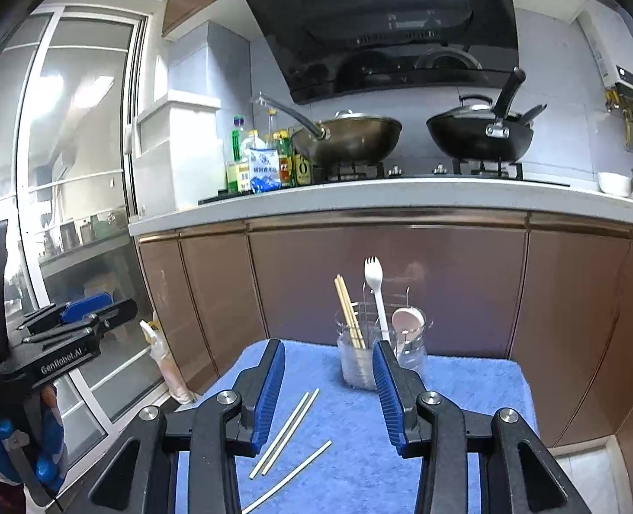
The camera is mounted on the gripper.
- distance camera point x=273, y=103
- 461 mm
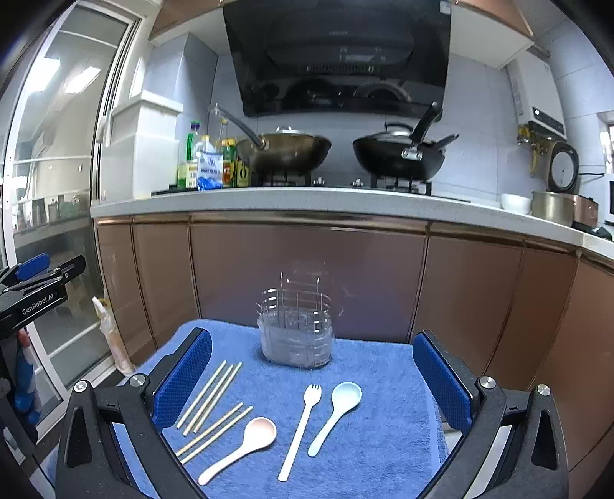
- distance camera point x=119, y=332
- 749 mm
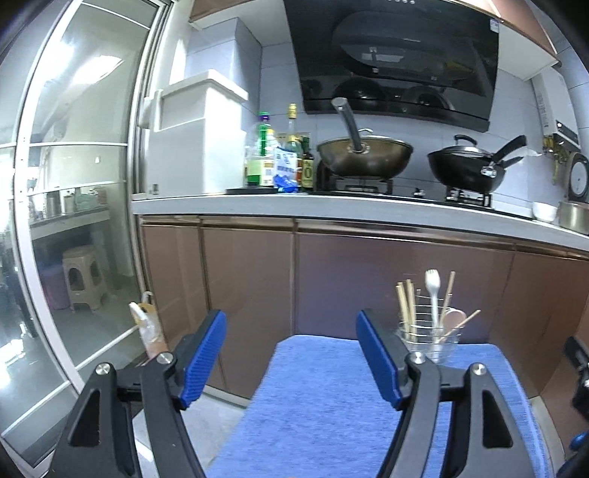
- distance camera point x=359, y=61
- 676 mm
